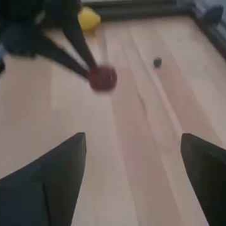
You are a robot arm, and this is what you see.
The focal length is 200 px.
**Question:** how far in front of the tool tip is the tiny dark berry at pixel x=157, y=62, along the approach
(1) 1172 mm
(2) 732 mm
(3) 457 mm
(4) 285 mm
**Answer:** (4)

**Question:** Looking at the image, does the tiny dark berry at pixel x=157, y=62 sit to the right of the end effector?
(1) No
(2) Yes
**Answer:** (2)

